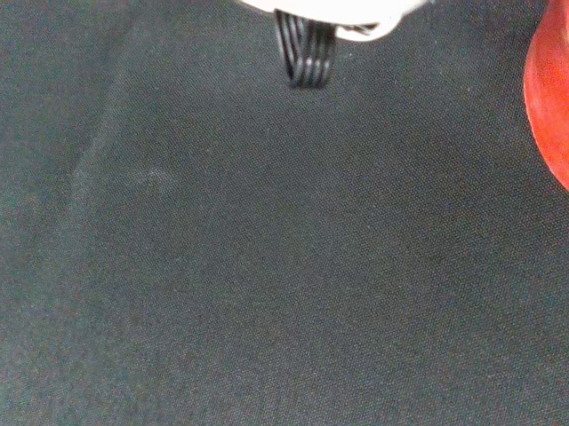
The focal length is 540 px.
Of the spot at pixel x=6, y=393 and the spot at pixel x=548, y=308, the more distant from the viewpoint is the spot at pixel x=6, y=393.
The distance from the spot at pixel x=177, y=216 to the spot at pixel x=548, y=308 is twelve centimetres.
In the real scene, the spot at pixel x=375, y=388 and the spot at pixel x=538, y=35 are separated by twelve centimetres, point to point.
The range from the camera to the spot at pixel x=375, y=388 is seventeen centimetres.
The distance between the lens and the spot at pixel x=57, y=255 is twenty centimetres.
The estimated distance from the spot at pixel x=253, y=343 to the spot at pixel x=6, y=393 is nine centimetres.
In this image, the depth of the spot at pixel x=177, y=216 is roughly nineteen centimetres.
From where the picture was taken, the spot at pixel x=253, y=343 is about eighteen centimetres away.
